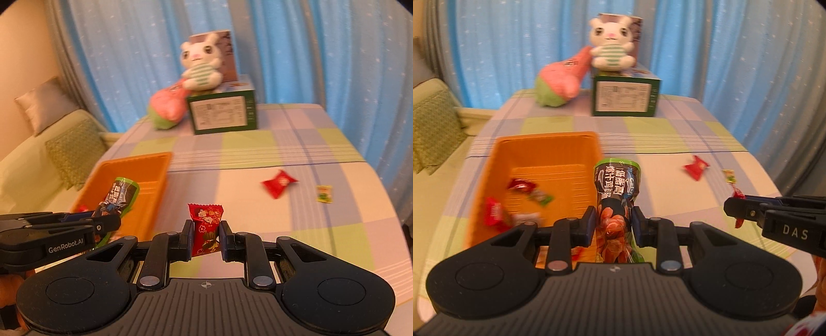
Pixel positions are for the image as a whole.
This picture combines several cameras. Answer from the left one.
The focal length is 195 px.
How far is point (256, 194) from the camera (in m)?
0.377
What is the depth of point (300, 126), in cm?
53.6
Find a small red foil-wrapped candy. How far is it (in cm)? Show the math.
Pixel: (207, 227)
Endpoints: (205, 204), (208, 253)
Apparent size = √((208 − 205)² + (253 − 204)²) = 49 px
True size ≈ 3.8 cm
Depth = focal length × true size / apparent size = 195 × 3.8 / 49 = 15.1 cm
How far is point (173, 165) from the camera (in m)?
0.505
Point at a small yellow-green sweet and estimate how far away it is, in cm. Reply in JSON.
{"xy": [324, 193], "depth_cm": 33.0}
